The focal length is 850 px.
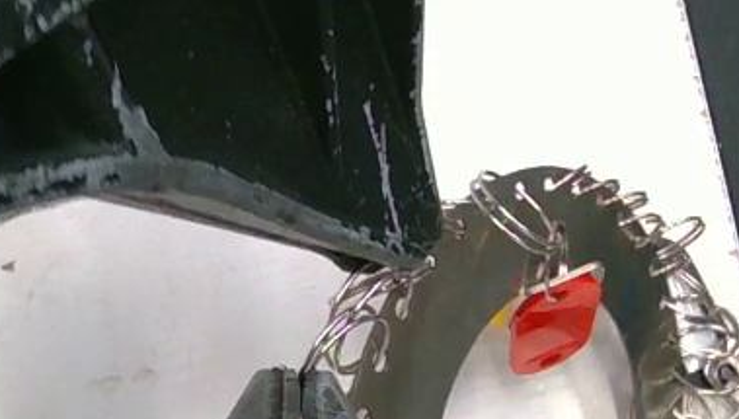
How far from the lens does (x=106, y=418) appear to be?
263mm

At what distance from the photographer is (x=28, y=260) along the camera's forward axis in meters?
0.28

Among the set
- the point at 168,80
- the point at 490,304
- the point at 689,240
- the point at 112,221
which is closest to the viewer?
the point at 168,80

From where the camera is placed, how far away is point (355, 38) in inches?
5.08

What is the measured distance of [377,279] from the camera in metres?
0.16

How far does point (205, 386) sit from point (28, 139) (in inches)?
7.62

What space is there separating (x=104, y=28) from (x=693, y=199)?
0.712ft

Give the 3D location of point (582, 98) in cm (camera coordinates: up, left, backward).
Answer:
(3.5, -6.7, -27.8)

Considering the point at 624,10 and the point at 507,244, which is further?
the point at 624,10

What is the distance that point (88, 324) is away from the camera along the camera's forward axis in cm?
27.1

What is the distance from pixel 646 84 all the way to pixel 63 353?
0.678ft

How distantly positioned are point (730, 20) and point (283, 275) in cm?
16.4

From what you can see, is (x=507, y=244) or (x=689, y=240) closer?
(x=507, y=244)

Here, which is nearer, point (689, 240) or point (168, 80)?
point (168, 80)

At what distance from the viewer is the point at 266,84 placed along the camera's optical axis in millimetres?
117

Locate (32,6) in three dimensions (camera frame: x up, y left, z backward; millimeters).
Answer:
(17, 29, -72)

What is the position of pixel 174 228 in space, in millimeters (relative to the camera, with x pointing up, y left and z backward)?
(-7, 65, -276)

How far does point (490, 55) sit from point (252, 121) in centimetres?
18.1

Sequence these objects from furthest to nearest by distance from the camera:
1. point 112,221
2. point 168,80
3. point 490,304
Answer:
point 112,221, point 490,304, point 168,80

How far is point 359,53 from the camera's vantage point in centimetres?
13.0

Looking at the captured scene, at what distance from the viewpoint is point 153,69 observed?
101mm

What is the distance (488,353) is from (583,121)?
8.0 centimetres

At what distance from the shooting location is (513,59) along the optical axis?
28.3 centimetres
